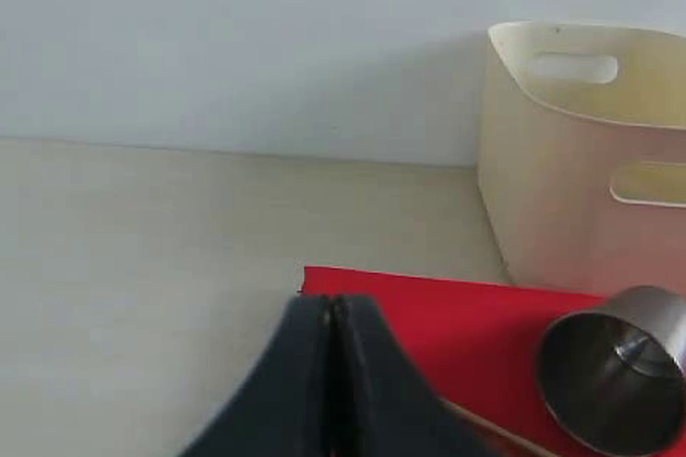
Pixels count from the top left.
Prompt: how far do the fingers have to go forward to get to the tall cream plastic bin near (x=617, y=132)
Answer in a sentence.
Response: The tall cream plastic bin near (x=617, y=132) lies ahead of the gripper tips, along the gripper axis, by 299 mm.

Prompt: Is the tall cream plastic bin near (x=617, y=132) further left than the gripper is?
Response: No.

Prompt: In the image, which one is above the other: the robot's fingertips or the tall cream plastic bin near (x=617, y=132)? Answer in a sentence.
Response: In the image, the tall cream plastic bin near (x=617, y=132) is above the robot's fingertips.

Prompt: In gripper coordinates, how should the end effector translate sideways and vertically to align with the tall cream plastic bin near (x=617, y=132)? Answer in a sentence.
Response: To line the gripper up with the tall cream plastic bin near (x=617, y=132) in its own frame, it should move 164 mm to the right and 66 mm down.

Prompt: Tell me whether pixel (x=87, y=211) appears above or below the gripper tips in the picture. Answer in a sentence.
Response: In the picture, pixel (x=87, y=211) is above the gripper tips.

